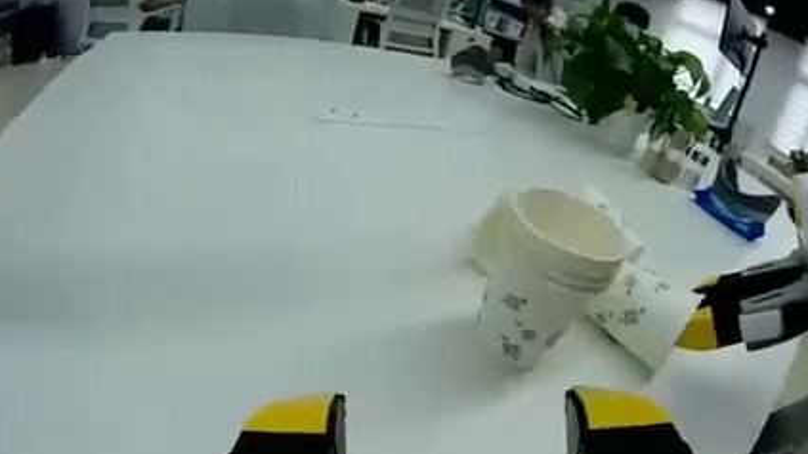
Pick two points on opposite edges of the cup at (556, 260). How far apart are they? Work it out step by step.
Physical size ≈ 11.6 cm
Opposite edges: (521, 366), (578, 198)
Size in the image = √((578 - 521)² + (366 - 198)²) = 177 px
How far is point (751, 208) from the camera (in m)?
0.642
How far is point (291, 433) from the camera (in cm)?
7.7
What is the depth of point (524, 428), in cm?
21.1
